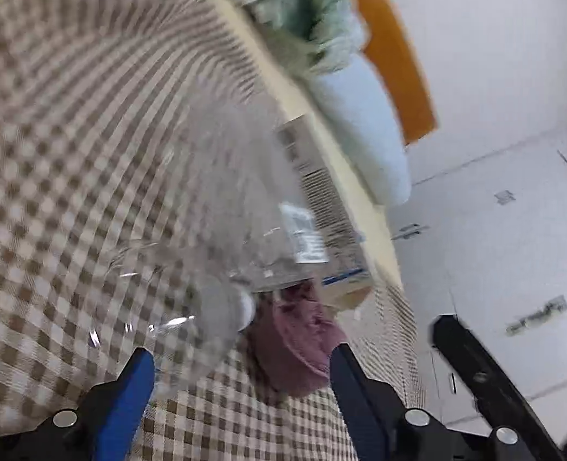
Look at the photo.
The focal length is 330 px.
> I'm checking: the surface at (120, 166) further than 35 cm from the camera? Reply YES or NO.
NO
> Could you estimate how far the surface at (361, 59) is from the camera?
That's 116.9 cm.
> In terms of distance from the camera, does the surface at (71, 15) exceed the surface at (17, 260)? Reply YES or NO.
YES
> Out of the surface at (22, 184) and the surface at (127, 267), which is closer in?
The closer one is the surface at (22, 184).
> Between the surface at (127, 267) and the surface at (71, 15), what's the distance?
Roughly 16.2 cm in a straight line.
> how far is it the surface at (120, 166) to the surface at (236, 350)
Best guess: 12.7 cm.
